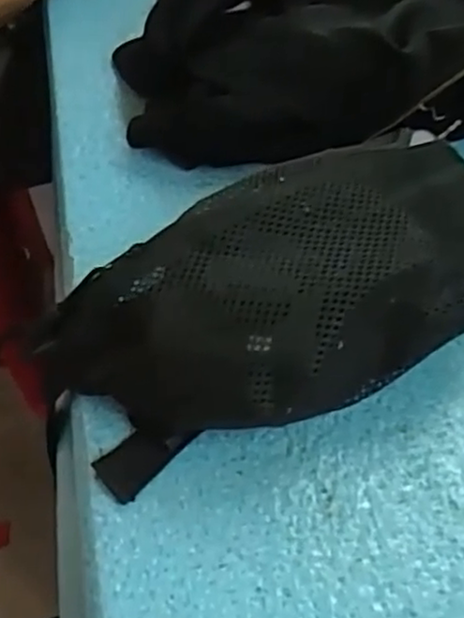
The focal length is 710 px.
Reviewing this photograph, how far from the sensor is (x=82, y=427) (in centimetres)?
36.8

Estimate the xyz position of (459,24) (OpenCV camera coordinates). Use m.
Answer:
(0.159, -0.198, 0.478)

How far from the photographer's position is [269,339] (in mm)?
320

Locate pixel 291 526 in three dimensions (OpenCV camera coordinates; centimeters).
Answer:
(2.8, 10.0, 34.0)

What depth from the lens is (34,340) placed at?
364 millimetres

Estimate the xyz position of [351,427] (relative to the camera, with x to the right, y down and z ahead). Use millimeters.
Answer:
(62, 61, 375)

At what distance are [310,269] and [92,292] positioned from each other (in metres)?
0.11

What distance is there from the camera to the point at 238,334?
0.32 meters

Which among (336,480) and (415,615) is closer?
(415,615)

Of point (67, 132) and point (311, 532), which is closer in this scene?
point (311, 532)

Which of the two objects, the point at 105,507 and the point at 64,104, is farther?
the point at 64,104

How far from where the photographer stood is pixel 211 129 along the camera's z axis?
484 mm

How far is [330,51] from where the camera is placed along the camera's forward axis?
0.48m

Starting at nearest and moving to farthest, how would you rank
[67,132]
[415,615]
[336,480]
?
[415,615], [336,480], [67,132]

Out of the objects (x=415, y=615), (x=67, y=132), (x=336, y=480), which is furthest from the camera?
(x=67, y=132)

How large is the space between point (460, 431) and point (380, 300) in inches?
3.78

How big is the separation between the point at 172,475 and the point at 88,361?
69mm

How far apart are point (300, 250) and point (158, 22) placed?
0.899ft

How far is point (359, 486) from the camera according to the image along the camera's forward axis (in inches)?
13.95

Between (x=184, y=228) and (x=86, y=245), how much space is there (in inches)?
4.77

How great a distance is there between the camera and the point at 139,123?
1.596 ft

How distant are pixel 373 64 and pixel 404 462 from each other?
0.892 ft

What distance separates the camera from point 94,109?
0.54m
